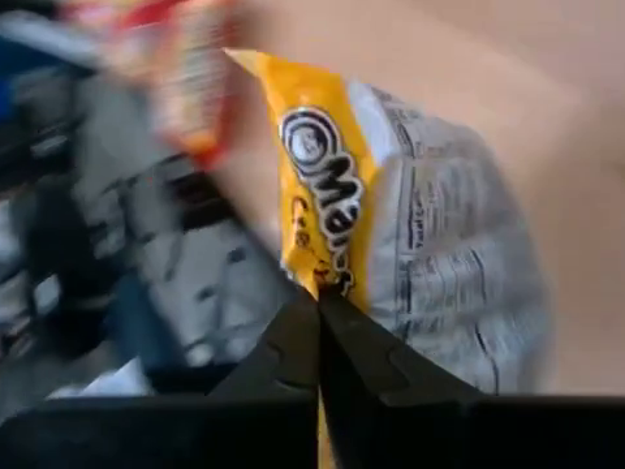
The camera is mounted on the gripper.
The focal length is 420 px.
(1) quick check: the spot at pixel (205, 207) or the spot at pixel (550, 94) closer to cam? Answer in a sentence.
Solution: The spot at pixel (550, 94) is nearer.
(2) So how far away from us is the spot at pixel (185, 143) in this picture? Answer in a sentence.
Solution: It's about 0.360 metres away.
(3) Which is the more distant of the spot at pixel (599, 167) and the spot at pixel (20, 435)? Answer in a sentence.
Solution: I think the spot at pixel (599, 167).
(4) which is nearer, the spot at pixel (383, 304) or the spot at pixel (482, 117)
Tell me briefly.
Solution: Closer: the spot at pixel (383, 304)
